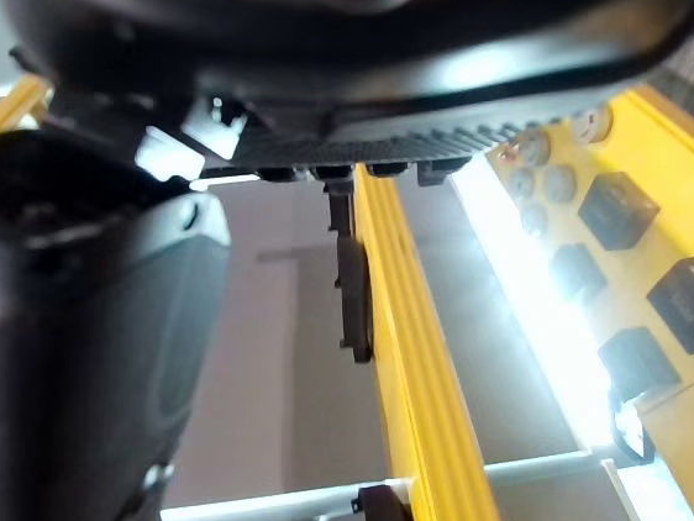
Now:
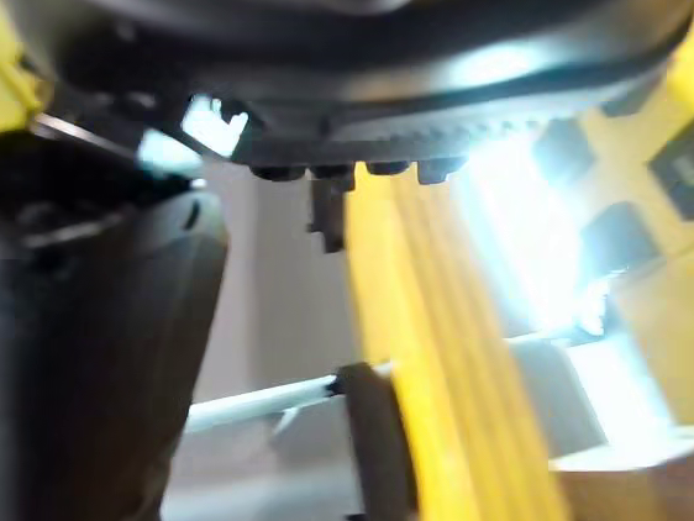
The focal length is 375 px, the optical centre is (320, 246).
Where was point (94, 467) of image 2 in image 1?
on the gripper
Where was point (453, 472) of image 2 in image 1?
out of view
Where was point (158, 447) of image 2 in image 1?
on the gripper
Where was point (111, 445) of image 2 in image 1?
on the gripper
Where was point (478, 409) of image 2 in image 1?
out of view
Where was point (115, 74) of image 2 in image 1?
on the gripper
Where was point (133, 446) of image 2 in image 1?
on the gripper
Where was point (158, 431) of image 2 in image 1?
on the gripper
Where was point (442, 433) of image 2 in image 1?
out of view
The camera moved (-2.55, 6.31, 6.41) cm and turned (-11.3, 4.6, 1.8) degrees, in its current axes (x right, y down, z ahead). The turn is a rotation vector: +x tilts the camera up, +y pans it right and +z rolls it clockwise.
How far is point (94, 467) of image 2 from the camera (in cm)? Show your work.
Match in image 1: it moves with the camera, so can't triangulate
Depth ≈ 6.2 cm
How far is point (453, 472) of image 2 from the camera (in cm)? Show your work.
Match in image 1: out of view, so can't triangulate
Depth ≈ 17.6 cm
